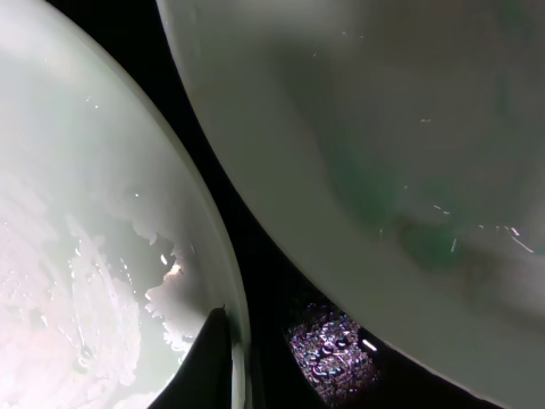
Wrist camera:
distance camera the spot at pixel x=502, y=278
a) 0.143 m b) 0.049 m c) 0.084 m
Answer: c
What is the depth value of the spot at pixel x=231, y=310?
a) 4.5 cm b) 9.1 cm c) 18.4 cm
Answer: b
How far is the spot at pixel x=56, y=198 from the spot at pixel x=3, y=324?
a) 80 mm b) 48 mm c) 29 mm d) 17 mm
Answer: b
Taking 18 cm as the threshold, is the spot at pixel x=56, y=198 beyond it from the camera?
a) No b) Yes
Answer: a
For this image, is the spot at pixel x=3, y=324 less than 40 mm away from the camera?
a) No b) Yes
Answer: a
